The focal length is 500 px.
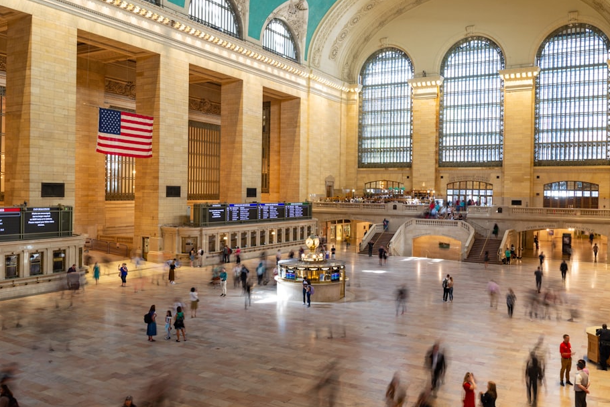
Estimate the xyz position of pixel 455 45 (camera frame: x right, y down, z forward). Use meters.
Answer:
(12.86, -13.46, 42.16)

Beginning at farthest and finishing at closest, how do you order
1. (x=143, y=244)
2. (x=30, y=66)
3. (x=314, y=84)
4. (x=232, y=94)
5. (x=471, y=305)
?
(x=314, y=84), (x=232, y=94), (x=143, y=244), (x=30, y=66), (x=471, y=305)

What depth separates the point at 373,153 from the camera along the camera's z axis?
4611 centimetres

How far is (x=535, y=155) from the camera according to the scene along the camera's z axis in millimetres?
39436

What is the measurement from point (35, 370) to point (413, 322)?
32.5ft

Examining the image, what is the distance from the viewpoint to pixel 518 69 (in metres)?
38.6

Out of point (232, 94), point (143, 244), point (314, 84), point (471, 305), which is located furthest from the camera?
point (314, 84)

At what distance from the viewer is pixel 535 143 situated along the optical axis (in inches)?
1552

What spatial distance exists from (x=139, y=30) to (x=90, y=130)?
7.40 metres

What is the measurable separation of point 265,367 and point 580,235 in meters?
45.0

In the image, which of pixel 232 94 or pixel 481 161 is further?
pixel 481 161

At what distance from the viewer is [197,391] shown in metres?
9.76

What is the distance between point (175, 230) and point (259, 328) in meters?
13.1

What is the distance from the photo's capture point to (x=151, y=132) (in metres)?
24.4

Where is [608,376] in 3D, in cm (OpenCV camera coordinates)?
(652, 371, 1062)

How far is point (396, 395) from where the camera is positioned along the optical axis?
29.9ft

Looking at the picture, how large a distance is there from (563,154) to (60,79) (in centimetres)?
3508

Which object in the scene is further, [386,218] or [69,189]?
[386,218]

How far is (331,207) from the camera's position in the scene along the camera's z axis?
38910mm

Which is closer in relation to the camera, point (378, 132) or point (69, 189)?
point (69, 189)

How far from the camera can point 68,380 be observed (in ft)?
33.7

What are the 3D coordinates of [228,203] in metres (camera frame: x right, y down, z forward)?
(-4.55, 0.00, 29.98)

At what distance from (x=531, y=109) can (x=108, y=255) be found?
32488 mm
